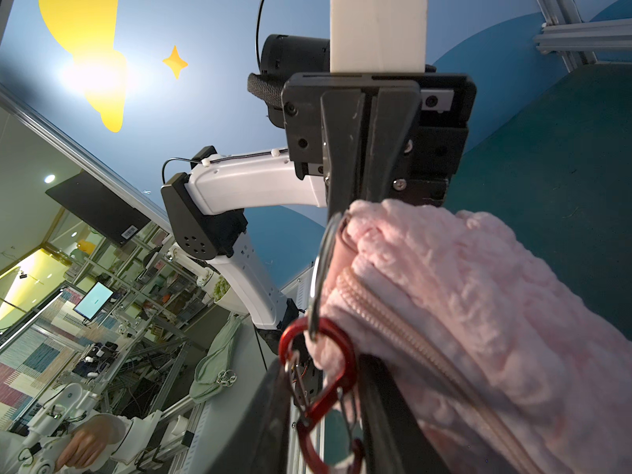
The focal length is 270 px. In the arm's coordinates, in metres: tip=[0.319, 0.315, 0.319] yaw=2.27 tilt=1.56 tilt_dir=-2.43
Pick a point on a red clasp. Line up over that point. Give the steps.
Red clasp: pixel (345, 380)
Where the gripper would land: (320, 381)
Offset right in the picture ≈ 0.011 m
Offset up in the picture ≈ -0.004 m
Picture right, in the arm's axes = (cos(yaw), sin(yaw)) = (cos(2.27), sin(2.27)) = (-0.644, 0.765)
Picture up, in the arm's axes = (-sin(yaw), cos(yaw)) = (-0.765, -0.644)
Move = offset right * picture right + offset up * picture up = 0.011 * (-0.644, 0.765) + (-0.004) * (-0.765, -0.644) = (-0.004, 0.011) m
Goal = tip + move = (0.319, 0.315) + (-0.004, 0.011) = (0.315, 0.326) m
Length of the move = sqrt((-0.004)^2 + 0.011^2) = 0.012 m
Lined up before the move (within 0.02 m)? 0.012 < 0.02, so yes
